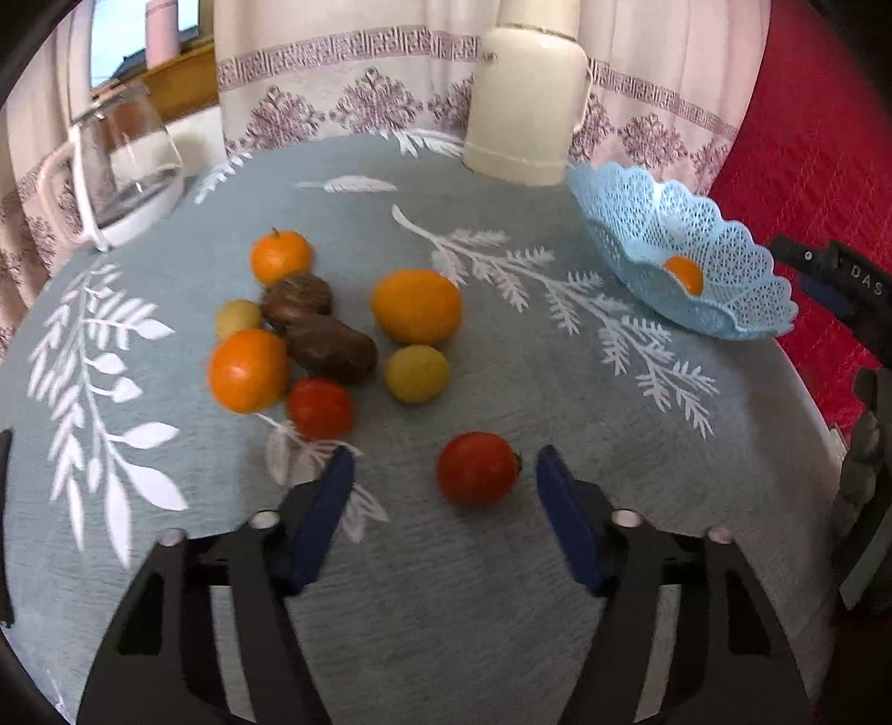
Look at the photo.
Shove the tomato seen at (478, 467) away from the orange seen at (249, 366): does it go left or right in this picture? right
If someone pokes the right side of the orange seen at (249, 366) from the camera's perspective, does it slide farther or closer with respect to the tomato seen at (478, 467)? farther
